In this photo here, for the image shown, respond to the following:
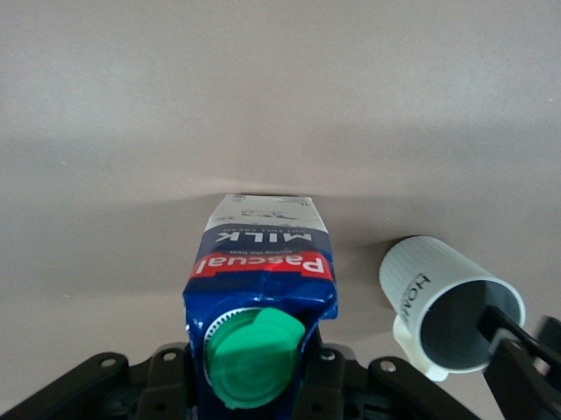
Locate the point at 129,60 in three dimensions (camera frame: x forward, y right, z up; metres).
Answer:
(0.275, -0.126, 0.125)

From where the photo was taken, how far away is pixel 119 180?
0.302 meters

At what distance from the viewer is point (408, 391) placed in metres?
0.096

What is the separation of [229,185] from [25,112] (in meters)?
0.179

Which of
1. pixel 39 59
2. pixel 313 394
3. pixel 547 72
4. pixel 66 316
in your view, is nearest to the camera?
pixel 313 394

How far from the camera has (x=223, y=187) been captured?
307 millimetres

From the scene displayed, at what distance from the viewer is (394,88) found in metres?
0.290

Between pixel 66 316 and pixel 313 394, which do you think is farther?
pixel 66 316

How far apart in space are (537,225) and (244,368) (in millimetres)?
348

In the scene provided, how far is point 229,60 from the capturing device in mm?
278

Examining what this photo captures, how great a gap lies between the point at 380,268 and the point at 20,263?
346 mm

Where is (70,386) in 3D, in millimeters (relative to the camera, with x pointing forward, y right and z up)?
(99, -63, -51)

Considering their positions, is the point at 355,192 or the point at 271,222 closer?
the point at 271,222

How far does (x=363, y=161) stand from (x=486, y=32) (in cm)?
14.5

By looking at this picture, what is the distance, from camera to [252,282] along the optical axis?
11.6 centimetres

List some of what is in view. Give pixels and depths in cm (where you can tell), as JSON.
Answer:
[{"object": "cup", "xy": [442, 302]}, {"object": "milk", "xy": [259, 262], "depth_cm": 13.0}]

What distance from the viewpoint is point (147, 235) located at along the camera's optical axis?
0.317 m

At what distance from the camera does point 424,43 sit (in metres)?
0.281
